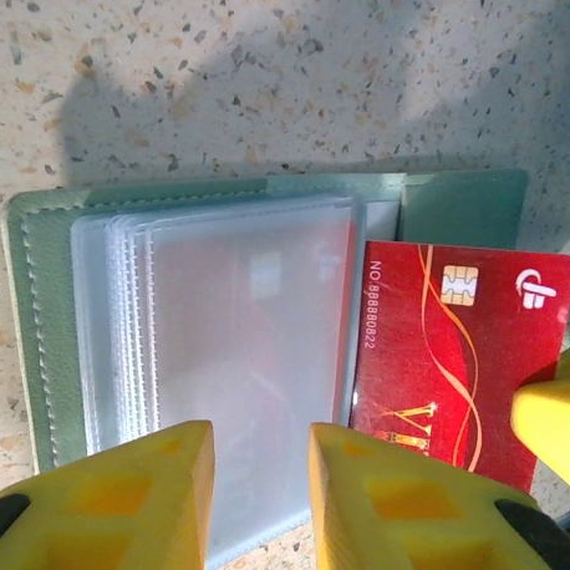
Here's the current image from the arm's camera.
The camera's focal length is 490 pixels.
**Question:** Straight-line distance, gripper fingertips to the red credit card seen at (466, 324)?
**Answer:** approximately 7 cm

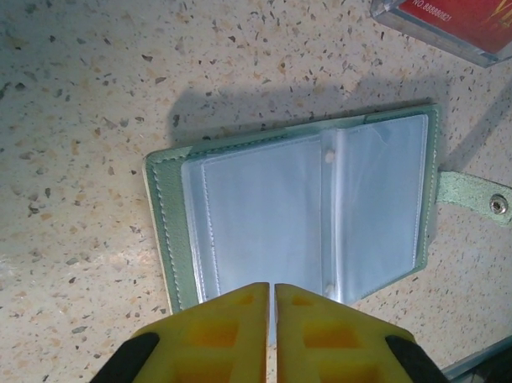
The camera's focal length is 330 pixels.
**Question:** Straight-line distance, gripper fingertips to the red credit card seen at (484, 13)?
**Answer:** approximately 16 cm

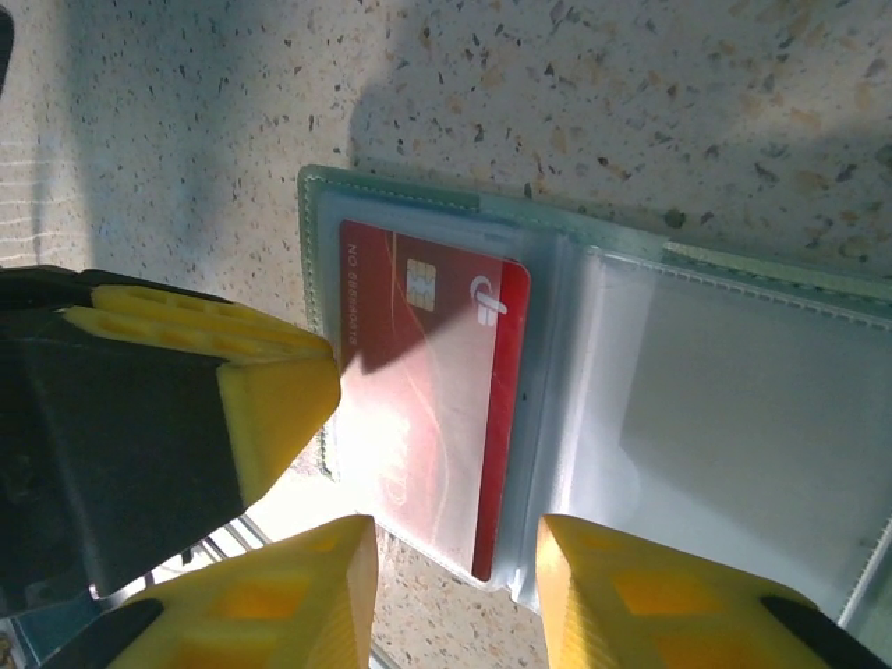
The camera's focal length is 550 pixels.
**Question:** Straight-line distance, gripper fingertips to the red credit card seen at (432, 312)?
**Answer:** approximately 5 cm

